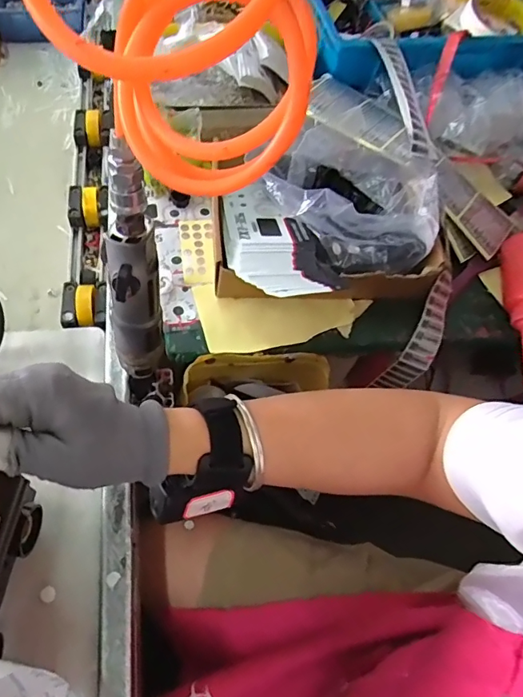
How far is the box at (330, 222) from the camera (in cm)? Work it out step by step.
Endpoints: (217, 224), (438, 224)
True size ≈ 22.3 cm
Size in the image = 438 - 217 = 221 px
Focal length ≈ 480 px
Distance from the camera = focal length × true size / size in the image = 480 × 22.3 / 221 = 48.4 cm
